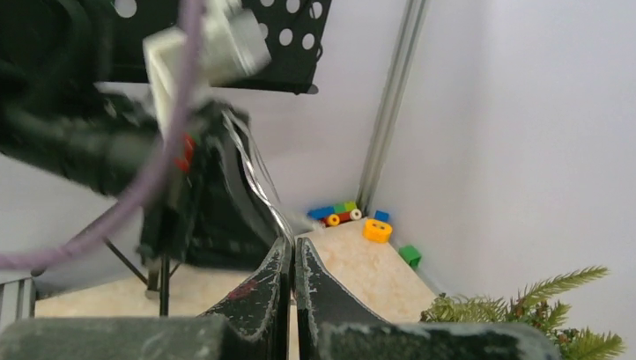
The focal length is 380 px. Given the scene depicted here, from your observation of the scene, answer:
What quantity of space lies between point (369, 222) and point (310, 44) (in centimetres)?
46.0

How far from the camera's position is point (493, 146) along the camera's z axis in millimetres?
654

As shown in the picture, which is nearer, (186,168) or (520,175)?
(186,168)

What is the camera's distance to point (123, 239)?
669 millimetres

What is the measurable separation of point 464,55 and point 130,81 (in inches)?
21.09

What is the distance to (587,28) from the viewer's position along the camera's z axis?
1.663 feet

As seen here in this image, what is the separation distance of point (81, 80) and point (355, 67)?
0.596 m

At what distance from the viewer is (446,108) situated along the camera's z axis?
0.728 meters

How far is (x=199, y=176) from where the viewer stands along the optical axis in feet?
0.696

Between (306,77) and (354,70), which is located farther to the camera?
(354,70)

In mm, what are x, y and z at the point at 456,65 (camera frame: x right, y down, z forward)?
(245, -202, 688)

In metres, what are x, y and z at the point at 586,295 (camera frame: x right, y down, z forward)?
(0.393, 0.169, 0.559)

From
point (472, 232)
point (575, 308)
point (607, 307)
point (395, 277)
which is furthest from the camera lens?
point (395, 277)

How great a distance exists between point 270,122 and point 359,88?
20.0 cm

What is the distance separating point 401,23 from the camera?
2.423 ft

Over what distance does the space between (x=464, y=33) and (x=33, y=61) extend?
2.108 feet

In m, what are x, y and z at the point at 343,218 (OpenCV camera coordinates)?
(0.063, 0.095, 0.932)

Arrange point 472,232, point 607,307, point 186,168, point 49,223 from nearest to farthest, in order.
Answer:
point 186,168, point 607,307, point 49,223, point 472,232

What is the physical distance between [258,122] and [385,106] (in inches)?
11.31

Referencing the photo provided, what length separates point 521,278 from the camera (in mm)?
646

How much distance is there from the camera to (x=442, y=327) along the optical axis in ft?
0.112

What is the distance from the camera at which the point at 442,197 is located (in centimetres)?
77.0

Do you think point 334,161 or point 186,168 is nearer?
point 186,168
